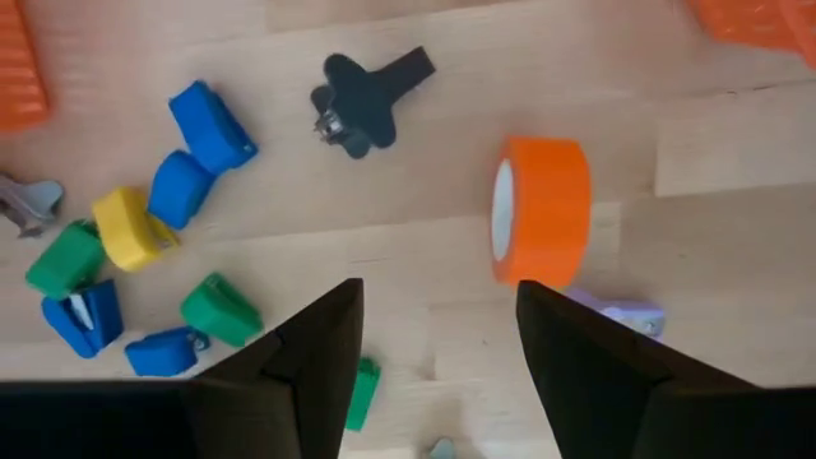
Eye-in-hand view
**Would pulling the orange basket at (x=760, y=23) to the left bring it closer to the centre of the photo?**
Yes.

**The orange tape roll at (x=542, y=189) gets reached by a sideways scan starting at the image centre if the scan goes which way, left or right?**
Right.

